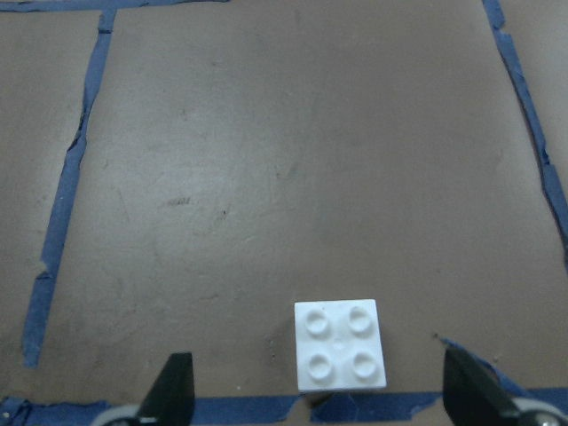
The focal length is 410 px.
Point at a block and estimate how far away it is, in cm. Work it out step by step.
Location: (338, 336)
Opposite edges: (338, 301), (342, 390)
Apparent size = √((342 − 338)² + (390 − 301)²) = 89 px
Real size ≈ 3.1 cm
Depth = focal length × real size / apparent size = 410 × 3.1 / 89 = 14.3 cm
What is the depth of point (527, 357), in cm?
16.6
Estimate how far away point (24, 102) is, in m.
0.234
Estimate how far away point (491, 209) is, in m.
0.195
